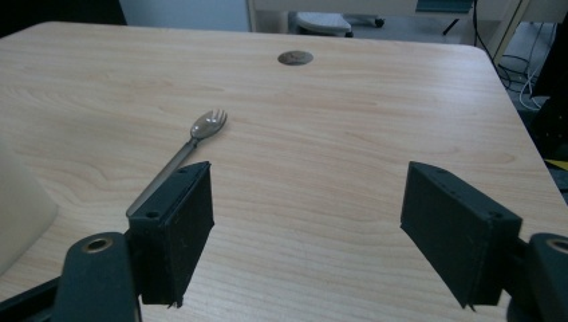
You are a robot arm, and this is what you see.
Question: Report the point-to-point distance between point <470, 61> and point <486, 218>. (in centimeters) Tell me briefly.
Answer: Best guess: 39.5 cm.

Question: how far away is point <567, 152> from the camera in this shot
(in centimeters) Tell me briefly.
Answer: Its depth is about 104.2 cm.

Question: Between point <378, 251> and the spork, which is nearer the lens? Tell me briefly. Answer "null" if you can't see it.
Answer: Point <378, 251>, by the look of it.

